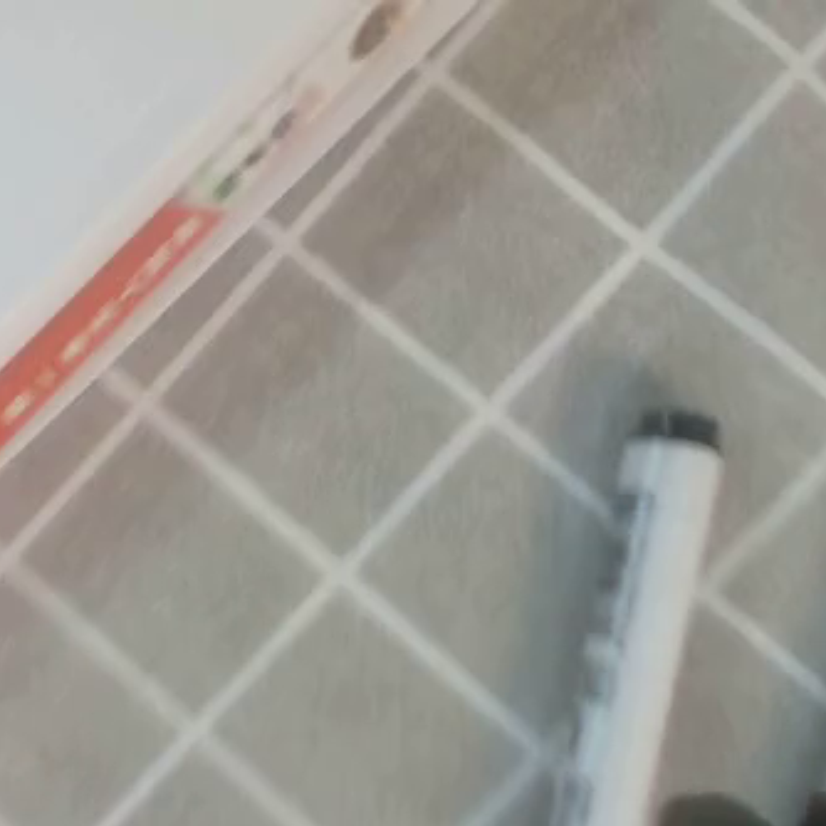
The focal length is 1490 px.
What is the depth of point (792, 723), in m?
0.256
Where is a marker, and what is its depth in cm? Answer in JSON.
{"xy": [671, 468], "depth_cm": 25.9}
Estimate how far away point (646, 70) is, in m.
0.262
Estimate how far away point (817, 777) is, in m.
0.254
